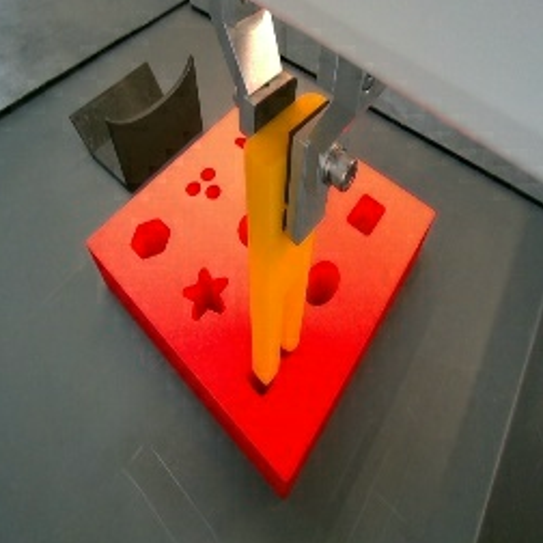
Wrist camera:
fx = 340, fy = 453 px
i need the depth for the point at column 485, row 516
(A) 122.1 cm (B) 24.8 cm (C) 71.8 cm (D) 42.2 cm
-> (B)
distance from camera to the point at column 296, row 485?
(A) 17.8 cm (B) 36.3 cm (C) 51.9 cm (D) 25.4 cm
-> (D)
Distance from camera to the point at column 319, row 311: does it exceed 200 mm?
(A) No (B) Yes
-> (B)
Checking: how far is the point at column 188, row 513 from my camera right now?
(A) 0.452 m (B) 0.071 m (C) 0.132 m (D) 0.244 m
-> (D)
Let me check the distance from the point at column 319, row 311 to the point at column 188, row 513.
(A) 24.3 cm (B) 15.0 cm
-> (B)
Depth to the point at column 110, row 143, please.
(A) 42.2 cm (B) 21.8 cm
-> (A)
